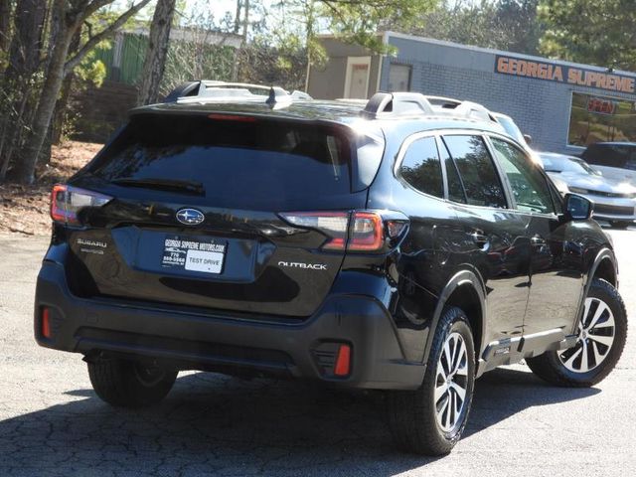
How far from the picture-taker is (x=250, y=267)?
511 cm

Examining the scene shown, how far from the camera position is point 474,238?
5953 mm

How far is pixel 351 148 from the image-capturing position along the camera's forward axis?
5.25 m

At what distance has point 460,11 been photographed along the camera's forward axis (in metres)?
79.6

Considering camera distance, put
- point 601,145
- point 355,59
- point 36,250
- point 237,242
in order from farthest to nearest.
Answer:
point 355,59 > point 601,145 > point 36,250 > point 237,242

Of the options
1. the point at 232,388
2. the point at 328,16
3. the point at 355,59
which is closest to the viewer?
the point at 232,388

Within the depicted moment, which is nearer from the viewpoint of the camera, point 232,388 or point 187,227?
point 187,227

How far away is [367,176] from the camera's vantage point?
520cm

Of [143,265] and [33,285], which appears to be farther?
[33,285]

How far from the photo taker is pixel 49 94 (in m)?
17.1

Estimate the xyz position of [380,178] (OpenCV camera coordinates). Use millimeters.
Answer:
(275, -266, 5246)

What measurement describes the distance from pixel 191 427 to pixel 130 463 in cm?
76

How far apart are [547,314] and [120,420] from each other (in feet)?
8.48

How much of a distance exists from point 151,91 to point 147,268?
13.3 meters

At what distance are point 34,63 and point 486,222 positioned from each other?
42.3 ft

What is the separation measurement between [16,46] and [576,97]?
2350 cm

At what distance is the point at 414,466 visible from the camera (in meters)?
5.50

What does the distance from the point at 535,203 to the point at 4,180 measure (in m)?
11.8

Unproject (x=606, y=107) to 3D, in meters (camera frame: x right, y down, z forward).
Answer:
(9.32, -4.22, 38.28)

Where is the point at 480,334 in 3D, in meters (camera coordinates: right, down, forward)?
(0.84, 0.49, 6.10)

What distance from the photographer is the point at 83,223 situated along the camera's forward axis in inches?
214

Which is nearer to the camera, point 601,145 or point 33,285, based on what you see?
point 33,285

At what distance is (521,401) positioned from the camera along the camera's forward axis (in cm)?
718
